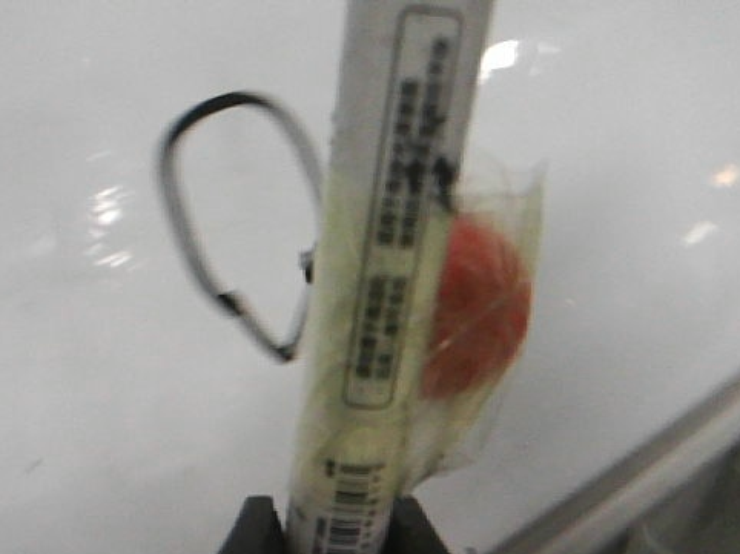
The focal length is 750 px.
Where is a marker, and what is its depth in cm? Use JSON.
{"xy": [412, 54], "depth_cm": 7.6}
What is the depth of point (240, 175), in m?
0.19
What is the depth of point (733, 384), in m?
0.27
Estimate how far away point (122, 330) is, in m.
0.18
